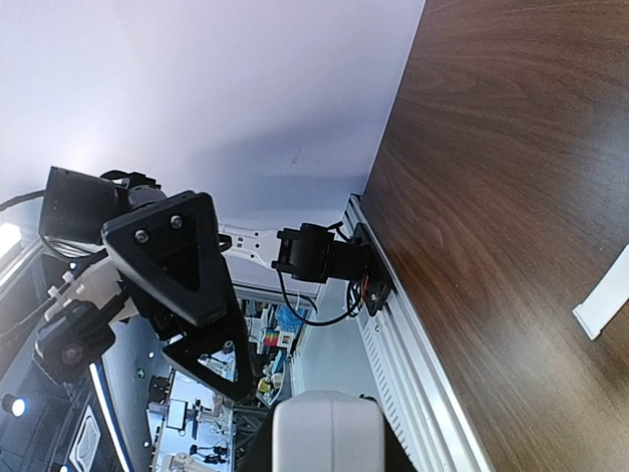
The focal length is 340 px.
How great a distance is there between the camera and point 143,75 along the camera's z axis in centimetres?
57.0

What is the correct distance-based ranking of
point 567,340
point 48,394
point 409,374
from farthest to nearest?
point 48,394 > point 409,374 > point 567,340

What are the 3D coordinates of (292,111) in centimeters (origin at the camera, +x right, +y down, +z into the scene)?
(-4.3, -24.1, 63.1)

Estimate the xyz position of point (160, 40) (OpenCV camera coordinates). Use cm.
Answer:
(-30.1, -37.8, 53.9)

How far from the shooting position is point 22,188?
26.11 inches

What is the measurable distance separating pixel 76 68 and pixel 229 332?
69.1cm

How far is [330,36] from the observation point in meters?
0.560

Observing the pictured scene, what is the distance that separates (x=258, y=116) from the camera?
0.633 metres

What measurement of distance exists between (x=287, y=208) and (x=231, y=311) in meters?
0.518

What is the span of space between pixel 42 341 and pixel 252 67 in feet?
1.906

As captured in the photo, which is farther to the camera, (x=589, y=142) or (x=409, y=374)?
(x=409, y=374)

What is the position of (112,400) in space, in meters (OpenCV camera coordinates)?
(-2.796, 2.274, 3.764)

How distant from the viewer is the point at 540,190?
0.235 m

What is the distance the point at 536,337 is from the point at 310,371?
2.113 ft

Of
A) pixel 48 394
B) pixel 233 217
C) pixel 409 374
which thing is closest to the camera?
pixel 409 374

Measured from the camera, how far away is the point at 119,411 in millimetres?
3830

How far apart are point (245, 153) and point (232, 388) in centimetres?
55.8

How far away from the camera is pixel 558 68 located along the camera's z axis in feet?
0.709

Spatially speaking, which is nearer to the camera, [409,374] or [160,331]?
[160,331]

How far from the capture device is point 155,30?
0.527 meters

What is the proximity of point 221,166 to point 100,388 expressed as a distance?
456.2 centimetres

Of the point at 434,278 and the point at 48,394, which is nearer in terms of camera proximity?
the point at 434,278

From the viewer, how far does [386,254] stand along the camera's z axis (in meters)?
0.516
